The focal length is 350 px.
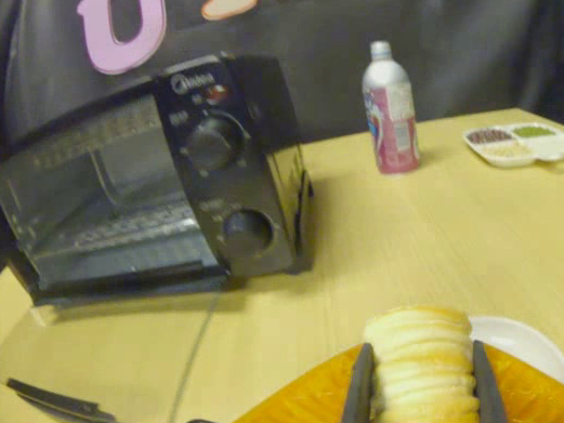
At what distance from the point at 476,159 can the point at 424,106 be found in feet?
0.972

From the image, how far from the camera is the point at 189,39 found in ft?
2.153

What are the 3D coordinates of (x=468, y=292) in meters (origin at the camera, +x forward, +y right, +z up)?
(0.217, 0.126, -0.067)

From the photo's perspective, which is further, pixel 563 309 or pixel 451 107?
pixel 451 107

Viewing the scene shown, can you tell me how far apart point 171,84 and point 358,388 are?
23.3 centimetres

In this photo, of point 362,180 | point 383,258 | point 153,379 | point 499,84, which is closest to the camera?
point 153,379

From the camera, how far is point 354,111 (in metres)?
0.700

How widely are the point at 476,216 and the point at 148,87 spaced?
1.039 ft

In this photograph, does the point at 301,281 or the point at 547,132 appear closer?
the point at 301,281

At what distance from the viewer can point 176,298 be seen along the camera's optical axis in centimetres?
33.0

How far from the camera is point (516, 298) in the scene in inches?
7.55

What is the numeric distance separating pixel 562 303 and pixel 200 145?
0.272m

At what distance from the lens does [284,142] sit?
1.077 ft

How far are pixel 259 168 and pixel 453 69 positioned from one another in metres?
0.587

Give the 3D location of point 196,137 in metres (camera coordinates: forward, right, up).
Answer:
(0.239, -0.063, 0.056)

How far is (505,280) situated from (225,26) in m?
0.706

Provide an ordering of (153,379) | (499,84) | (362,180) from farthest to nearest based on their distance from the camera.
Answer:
1. (499,84)
2. (362,180)
3. (153,379)

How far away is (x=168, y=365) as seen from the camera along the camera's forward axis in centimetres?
24.6

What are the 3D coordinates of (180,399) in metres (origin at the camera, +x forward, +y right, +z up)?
(0.211, -0.088, -0.144)

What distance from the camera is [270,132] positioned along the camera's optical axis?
0.278m

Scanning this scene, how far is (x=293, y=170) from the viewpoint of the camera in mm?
349

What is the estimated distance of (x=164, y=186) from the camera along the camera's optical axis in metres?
0.481

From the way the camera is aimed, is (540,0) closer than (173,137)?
No
